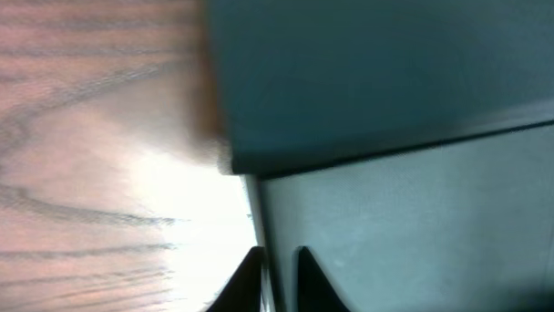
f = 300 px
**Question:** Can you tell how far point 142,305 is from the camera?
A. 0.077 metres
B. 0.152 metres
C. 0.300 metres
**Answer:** B

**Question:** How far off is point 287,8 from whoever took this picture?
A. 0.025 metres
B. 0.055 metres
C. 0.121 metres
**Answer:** C

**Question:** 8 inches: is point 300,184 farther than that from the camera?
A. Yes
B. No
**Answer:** B

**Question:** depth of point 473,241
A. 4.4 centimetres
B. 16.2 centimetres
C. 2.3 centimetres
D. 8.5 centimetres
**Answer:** B

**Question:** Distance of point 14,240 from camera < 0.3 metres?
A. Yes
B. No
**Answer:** A

